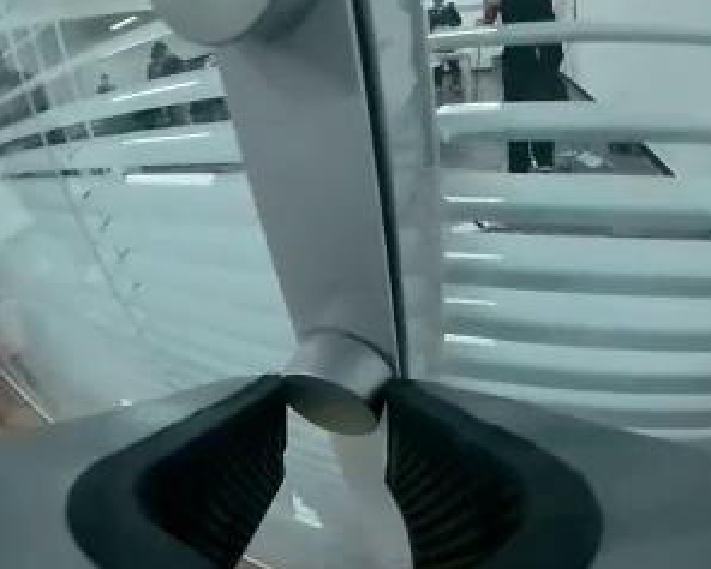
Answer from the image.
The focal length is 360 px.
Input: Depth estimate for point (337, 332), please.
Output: Around 4.4 in.
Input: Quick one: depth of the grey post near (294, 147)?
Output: Around 3.4 in.
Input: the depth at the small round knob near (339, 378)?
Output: Around 4.2 in.
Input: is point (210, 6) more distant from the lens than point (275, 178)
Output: No.
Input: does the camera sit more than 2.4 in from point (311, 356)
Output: Yes.
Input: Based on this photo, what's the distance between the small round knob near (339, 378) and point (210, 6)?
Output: Around 3.9 in.
